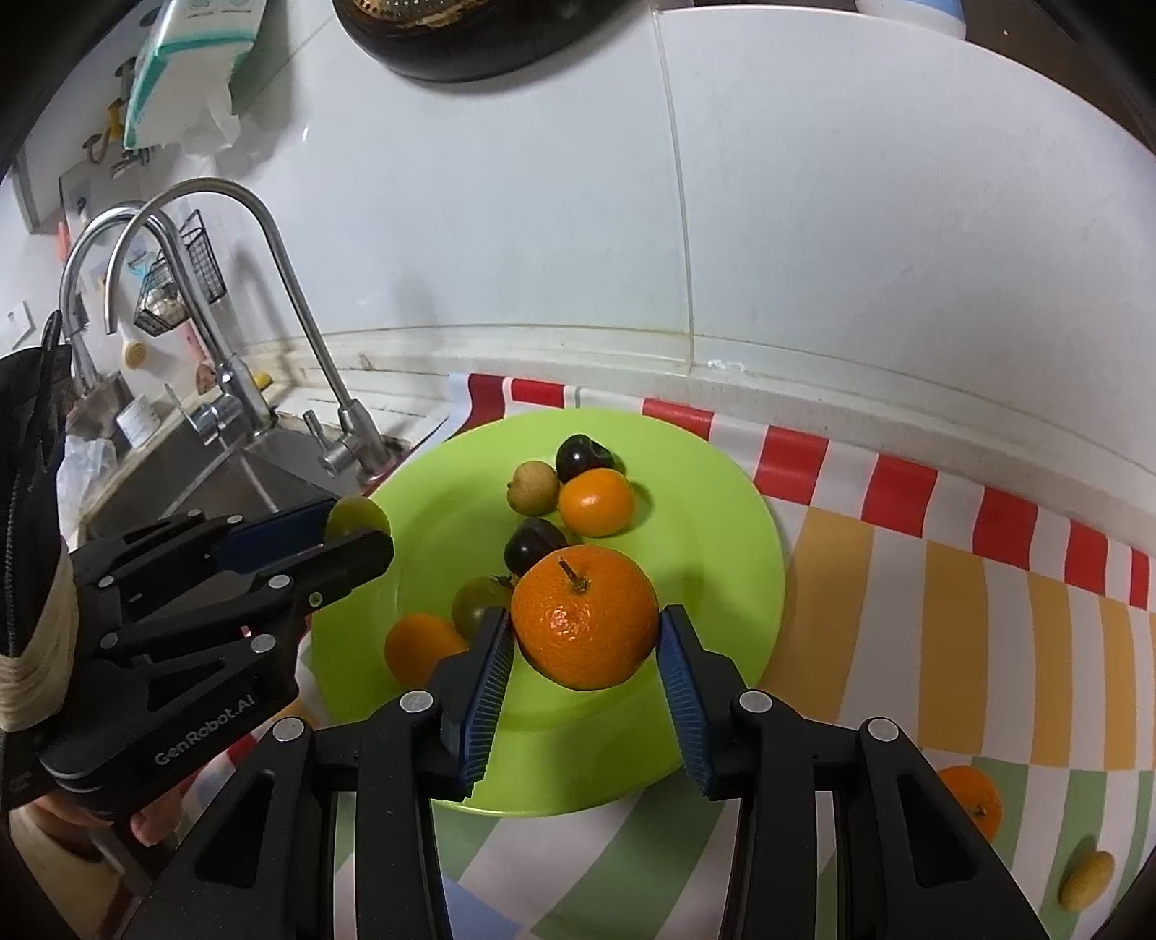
If a cursor that belongs on the large orange mandarin at 584,612 sat on the tap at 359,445 instead, which way would it be off, left or right?
a) left b) right
a
Suppose the picture is rotated 270 degrees clockwise. Is the tap then in the bottom or top half?
a) top b) bottom
b
If the image is revealed gradually from the bottom up, which of the tap or the large orange mandarin at 584,612 appears last?
a) the tap b) the large orange mandarin
a
If this photo were flipped upside down, would the tap appear below the large orange mandarin at 584,612?
a) yes b) no
a
Were both items moved onto the same ray from the camera without changing their distances, which would be the occluded one, the tap or the large orange mandarin at 584,612?
a) the tap b) the large orange mandarin
a
